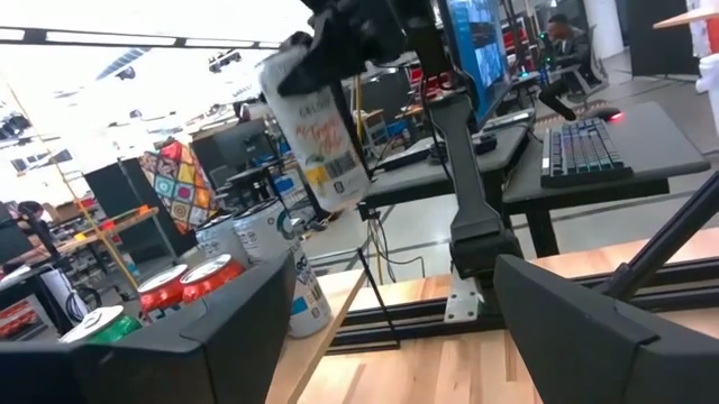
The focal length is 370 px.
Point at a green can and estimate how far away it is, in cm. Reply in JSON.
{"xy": [108, 324], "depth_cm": 32.1}
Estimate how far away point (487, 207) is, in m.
0.511
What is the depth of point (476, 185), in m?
0.517
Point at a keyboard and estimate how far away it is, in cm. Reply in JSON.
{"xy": [582, 161], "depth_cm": 76.0}
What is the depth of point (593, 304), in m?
0.072
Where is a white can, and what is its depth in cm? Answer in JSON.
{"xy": [308, 116], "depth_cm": 36.2}
